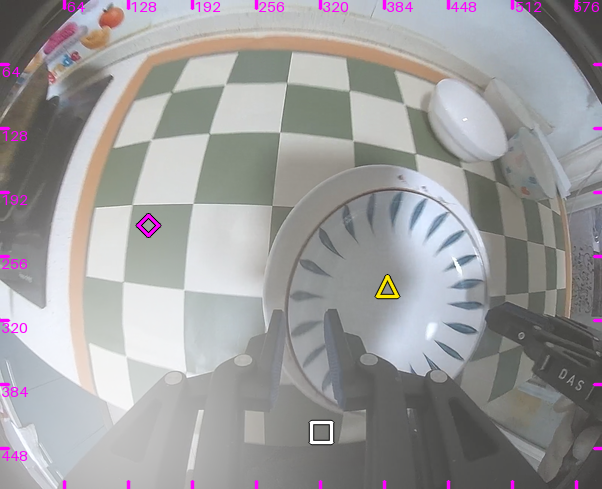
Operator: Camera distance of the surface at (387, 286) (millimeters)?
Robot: 184 millimeters
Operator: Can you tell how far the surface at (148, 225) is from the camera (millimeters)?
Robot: 191 millimeters
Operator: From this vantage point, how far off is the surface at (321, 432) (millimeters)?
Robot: 183 millimeters
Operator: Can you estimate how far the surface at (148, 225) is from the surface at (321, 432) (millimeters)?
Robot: 270 millimeters
